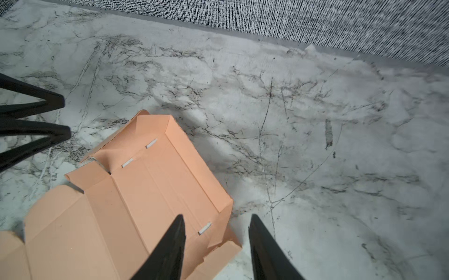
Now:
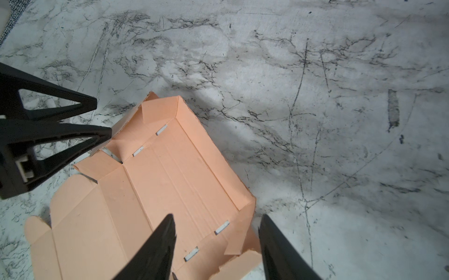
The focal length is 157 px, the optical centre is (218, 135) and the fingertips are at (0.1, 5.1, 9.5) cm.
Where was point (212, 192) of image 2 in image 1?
[196, 198]
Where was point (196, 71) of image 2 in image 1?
[184, 94]
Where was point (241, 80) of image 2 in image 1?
[222, 105]
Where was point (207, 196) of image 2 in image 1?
[192, 202]
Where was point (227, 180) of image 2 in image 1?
[210, 187]
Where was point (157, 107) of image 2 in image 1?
[148, 123]
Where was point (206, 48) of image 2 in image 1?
[193, 76]
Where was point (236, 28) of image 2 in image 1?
[218, 63]
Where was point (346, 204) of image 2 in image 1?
[299, 203]
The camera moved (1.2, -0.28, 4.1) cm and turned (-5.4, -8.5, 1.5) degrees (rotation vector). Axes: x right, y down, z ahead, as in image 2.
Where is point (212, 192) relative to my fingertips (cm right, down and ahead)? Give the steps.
Same point in image 1: (196, 198)
Lens distortion: small, but non-square pixels can throw off triangulation
Depth by eye ≈ 19.2 cm
Right of the camera ≈ -0.8 cm
Down from the camera ≈ 6.5 cm
From the fingertips = (right, down, depth) − fingertips = (-0.8, 6.5, 19.2) − (0.1, 5.1, 9.5) = (-0.9, 1.4, 9.7) cm
Between the fingers? no
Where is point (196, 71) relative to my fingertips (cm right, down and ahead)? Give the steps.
Same point in image 1: (184, 94)
Lens distortion: small
With the camera's turn undone = (184, 94) rotated by (5.4, 8.5, -1.5) degrees = (206, 79)
Parallax in x = 206 − 196 = 10 px
Pixels from centre = 206 − 218 = -12 px
Depth = (focal length × move right − pixels from centre × move ahead) / parallax = (157 × 1.2 − (-12) × 4.1) / 10 = (188.4 − (-49.2)) / 10 = 237.6 / 10 = 23.8 cm
Right of the camera ≈ -3.4 cm
Down from the camera ≈ -9.1 cm
From the fingertips = (right, down, depth) − fingertips = (-3.4, -9.1, 23.8) − (0.1, 5.1, 9.5) = (-3.5, -14.2, 14.3) cm
Between the fingers? no
